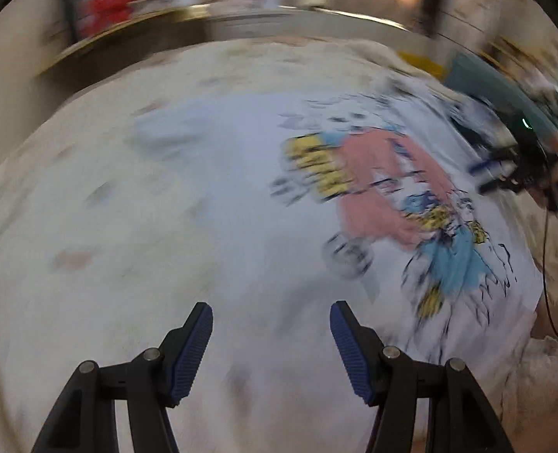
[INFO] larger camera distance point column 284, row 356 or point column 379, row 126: point column 379, row 126
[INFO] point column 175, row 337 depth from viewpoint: 8.0 centimetres
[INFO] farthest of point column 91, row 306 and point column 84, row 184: point column 84, row 184
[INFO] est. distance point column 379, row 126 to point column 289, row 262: 33.2 centimetres
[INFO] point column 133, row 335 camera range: 19.8 centimetres
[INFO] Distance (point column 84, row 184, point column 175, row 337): 39.5 centimetres
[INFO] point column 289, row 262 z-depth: 25.2 centimetres
